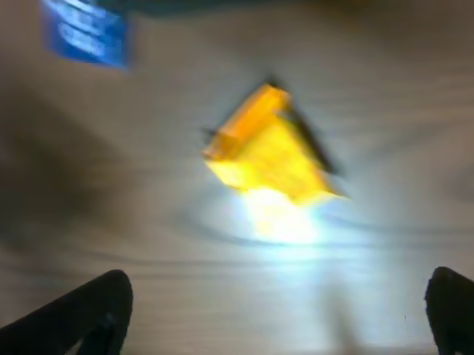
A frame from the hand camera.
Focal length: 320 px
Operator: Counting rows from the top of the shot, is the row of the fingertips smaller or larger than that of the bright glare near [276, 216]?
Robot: Larger.
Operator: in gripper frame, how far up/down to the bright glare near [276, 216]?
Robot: Down 35mm.
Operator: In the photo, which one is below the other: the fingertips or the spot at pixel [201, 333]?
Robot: The spot at pixel [201, 333].
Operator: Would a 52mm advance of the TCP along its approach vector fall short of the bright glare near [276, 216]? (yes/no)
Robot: Yes.
